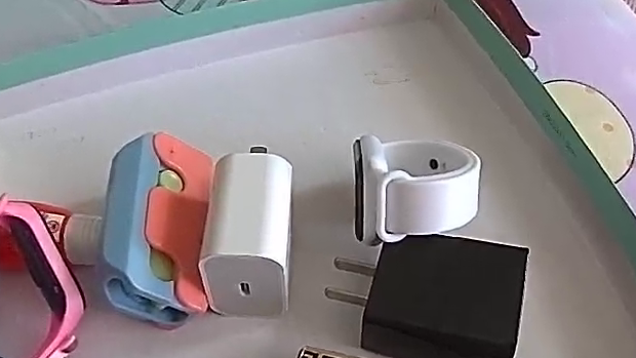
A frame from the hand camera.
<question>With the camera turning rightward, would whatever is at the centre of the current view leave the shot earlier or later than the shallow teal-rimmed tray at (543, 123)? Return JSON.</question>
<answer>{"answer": "earlier"}</answer>
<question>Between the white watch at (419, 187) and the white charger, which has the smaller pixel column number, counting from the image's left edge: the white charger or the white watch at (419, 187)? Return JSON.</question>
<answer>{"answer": "the white charger"}</answer>
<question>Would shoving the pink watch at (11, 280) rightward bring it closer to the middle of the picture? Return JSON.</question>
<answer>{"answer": "yes"}</answer>
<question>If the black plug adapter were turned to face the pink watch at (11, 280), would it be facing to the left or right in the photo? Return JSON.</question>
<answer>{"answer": "left"}</answer>
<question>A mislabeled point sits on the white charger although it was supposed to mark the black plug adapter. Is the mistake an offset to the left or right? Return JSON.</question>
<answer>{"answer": "left"}</answer>
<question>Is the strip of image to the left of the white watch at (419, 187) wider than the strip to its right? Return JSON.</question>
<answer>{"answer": "yes"}</answer>
